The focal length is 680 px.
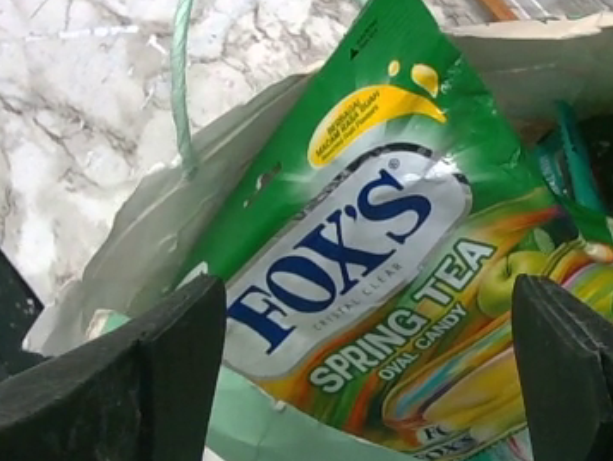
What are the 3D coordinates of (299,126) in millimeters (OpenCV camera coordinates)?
(-1, -26, 172)

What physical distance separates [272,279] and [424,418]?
0.069m

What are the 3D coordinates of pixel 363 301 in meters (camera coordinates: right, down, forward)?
(0.016, 0.019, 0.183)

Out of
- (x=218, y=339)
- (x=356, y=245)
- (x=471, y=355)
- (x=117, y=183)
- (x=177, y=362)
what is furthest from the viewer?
(x=117, y=183)

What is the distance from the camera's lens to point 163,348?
0.366 feet

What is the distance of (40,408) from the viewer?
8.2 cm

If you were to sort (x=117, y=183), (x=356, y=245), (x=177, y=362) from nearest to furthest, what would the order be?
(x=177, y=362) → (x=356, y=245) → (x=117, y=183)

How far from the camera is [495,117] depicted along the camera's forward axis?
15.4 cm

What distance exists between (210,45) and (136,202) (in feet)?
1.055

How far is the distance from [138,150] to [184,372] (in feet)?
1.243

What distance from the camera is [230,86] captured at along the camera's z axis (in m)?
0.468

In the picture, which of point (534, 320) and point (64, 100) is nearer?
point (534, 320)

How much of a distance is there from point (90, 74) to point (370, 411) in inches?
14.97

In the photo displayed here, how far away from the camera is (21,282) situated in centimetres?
49.0

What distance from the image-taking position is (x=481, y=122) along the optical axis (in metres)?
0.154

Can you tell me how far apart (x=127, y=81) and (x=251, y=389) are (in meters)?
0.364

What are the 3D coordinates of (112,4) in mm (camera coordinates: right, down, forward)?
(-139, -164, 506)

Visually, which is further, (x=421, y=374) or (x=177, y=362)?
(x=421, y=374)

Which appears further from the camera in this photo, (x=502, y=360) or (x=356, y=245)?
(x=502, y=360)

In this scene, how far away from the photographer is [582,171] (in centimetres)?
22.8

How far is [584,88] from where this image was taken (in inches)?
8.22

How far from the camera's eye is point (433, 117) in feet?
0.503

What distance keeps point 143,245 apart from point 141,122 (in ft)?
1.025
